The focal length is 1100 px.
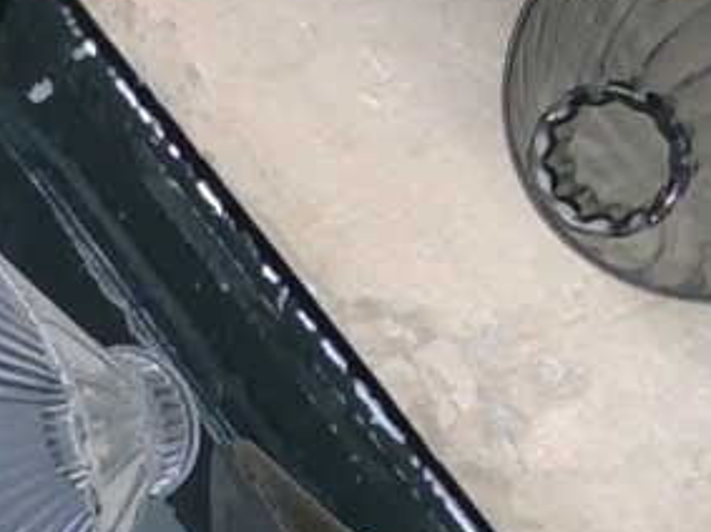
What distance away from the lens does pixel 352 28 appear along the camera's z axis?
0.35m

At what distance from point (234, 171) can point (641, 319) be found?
14.1 cm

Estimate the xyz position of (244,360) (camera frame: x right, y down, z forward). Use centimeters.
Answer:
(-4.1, 3.5, 40.3)

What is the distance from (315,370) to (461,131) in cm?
10.0

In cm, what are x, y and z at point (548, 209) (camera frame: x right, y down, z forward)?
(5.4, -1.6, 34.2)

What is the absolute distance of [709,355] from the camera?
0.33 m

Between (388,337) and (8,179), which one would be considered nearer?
(388,337)

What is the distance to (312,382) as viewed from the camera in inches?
15.41

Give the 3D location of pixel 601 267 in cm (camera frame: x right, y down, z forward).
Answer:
(6.6, 0.1, 33.1)

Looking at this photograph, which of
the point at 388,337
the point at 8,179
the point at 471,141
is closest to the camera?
the point at 471,141

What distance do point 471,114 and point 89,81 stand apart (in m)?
0.15

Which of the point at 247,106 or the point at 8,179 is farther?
the point at 8,179

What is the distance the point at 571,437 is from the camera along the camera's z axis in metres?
0.35

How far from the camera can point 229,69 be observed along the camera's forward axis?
1.235ft

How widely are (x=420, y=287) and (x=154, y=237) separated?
107 millimetres

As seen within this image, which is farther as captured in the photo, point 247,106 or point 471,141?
point 247,106

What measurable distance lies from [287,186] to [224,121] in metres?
0.03

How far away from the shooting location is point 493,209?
345 mm

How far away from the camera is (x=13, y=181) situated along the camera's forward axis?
0.43 meters

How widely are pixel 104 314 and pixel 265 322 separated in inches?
2.89

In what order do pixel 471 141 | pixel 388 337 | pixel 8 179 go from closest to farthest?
pixel 471 141
pixel 388 337
pixel 8 179

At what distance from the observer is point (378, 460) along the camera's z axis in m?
0.39

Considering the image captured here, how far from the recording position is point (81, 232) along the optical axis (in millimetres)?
425
